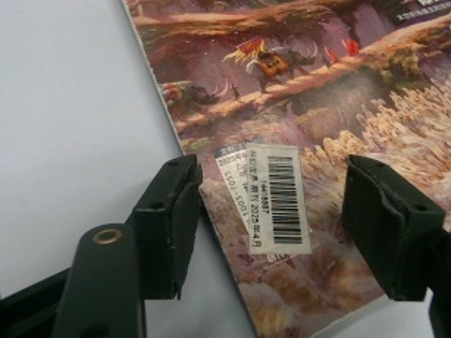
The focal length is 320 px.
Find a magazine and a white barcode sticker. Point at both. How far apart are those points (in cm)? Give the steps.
Magazine: at (309, 75), depth ~ 13.0 cm
White barcode sticker: at (278, 222), depth ~ 9.4 cm
Gap in the image plane ~ 5.6 cm
Depth gap = 13.0 - 9.4 = 3.6 cm
Distance = sqrt(gap in the image plane**2 + depth gap**2) = sqrt(5.6**2 + 3.6**2) = 6.7 cm
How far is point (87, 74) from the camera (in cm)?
13.5
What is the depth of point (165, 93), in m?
0.119
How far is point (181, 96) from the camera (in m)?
0.114
